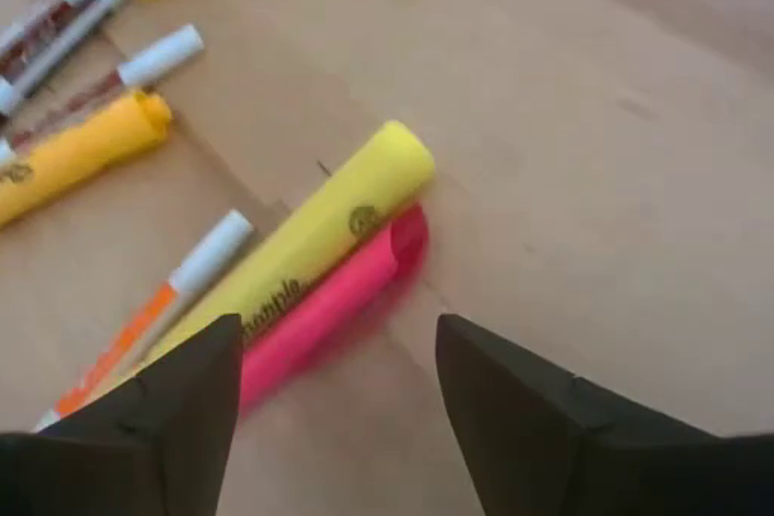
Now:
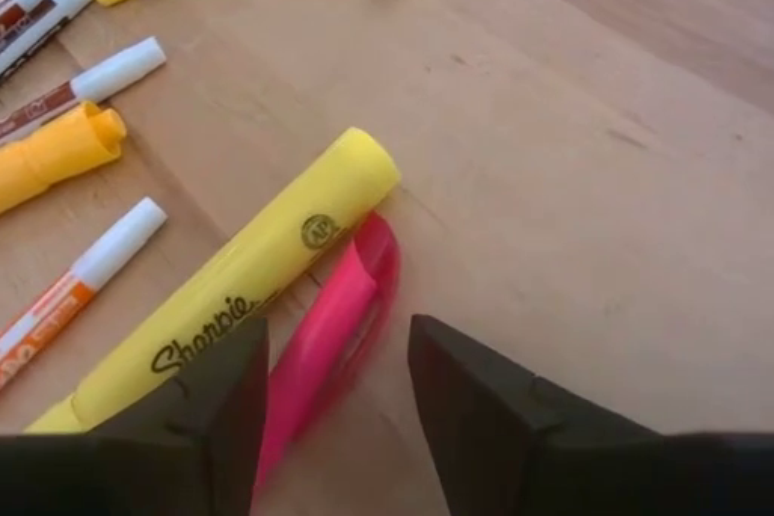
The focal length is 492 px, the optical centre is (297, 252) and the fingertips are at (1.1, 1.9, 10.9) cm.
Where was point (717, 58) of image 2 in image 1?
[720, 27]
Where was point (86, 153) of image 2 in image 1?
[137, 135]
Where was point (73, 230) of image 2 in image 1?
[127, 205]
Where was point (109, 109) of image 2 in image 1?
[155, 94]
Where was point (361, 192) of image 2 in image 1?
[400, 183]
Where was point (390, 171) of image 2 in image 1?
[426, 163]
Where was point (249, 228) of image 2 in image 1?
[298, 216]
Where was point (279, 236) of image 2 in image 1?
[328, 224]
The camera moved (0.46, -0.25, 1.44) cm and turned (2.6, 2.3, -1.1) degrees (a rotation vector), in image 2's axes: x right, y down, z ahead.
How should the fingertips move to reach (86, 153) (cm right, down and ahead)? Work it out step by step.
Match in image 1: (137, 135)
Lens distortion: small
Without the rotation = (137, 135) rotated by (-2.6, -2.3, 1.1) degrees = (119, 154)
Parallax in x = 119 - 86 = 33 px
Pixels from centre = 119 - 297 = -178 px
Depth = (focal length * move right - pixels from centre * move ahead) / parallax = (492 * 0.46 - (-178) * 1.44) / 33 = (226.32 - (-256.32)) / 33 = 482.64 / 33 = 14.6 cm
Right of the camera = (x - centre x) * depth / focal length = (86 - 297) * 14.6 / 492 = -6.3 cm
Down from the camera = (y - centre y) * depth / focal length = (153 - 252) * 14.6 / 492 = -2.9 cm
Offset = (right, down, depth) - fingertips = (-6.3, -2.9, 14.6) - (1.1, 1.9, 10.9) = (-7.4, -4.8, 3.7) cm
Is that point where the fingertips would close? no
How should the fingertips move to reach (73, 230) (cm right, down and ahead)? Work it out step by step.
Match in image 1: (127, 205)
Lens distortion: small
Without the rotation = (127, 205) rotated by (-2.6, -2.3, 1.1) degrees = (106, 223)
Parallax in x = 106 - 73 = 33 px
Pixels from centre = 106 - 297 = -191 px
Depth = (focal length * move right - pixels from centre * move ahead) / parallax = (492 * 0.46 - (-191) * 1.44) / 33 = (226.32 - (-275.04)) / 33 = 501.36 / 33 = 15.2 cm
Right of the camera = (x - centre x) * depth / focal length = (73 - 297) * 15.2 / 492 = -6.9 cm
Down from the camera = (y - centre y) * depth / focal length = (230 - 252) * 15.2 / 492 = -0.7 cm
Offset = (right, down, depth) - fingertips = (-6.9, -0.7, 15.2) - (1.1, 1.9, 10.9) = (-8.0, -2.6, 4.3) cm
Is that point where the fingertips would close? no
